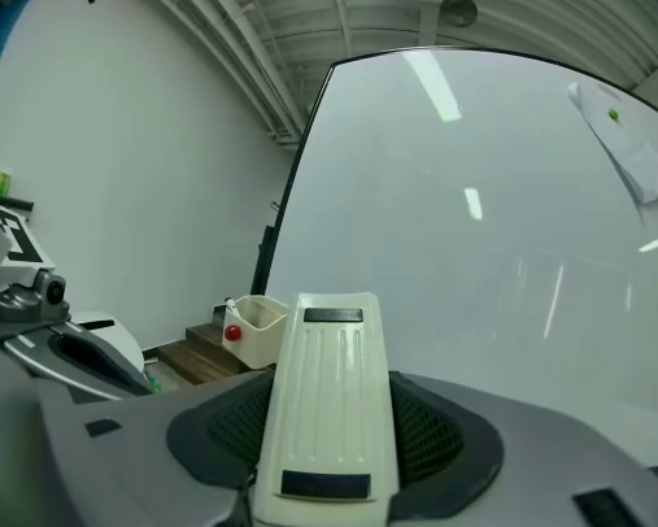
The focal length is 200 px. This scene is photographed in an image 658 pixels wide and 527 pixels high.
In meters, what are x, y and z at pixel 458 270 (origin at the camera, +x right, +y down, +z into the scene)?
(0.202, 0.009, 0.274)

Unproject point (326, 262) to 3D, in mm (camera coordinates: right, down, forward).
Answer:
(-5, -1, 392)

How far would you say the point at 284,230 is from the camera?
1.519ft

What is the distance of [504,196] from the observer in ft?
0.821

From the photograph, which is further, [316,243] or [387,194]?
[316,243]

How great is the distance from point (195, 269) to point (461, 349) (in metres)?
2.120

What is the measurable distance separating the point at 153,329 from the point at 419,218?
6.863 ft

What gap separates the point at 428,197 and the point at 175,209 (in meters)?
1.859

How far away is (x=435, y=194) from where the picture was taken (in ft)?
1.008

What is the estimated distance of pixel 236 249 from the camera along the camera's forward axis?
7.391 feet

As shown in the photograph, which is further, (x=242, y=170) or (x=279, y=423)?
(x=242, y=170)

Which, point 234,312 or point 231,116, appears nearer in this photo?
point 234,312

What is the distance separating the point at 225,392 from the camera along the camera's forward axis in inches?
2.42

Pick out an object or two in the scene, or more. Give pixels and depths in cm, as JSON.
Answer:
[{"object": "eraser", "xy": [321, 384], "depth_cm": 7.7}, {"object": "whiteboard", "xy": [501, 268], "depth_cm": 24.2}]

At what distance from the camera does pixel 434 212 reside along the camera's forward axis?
30.5 cm

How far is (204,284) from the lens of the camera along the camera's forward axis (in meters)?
1.871

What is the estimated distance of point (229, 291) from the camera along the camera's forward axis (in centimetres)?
225.2

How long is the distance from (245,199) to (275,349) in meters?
2.247
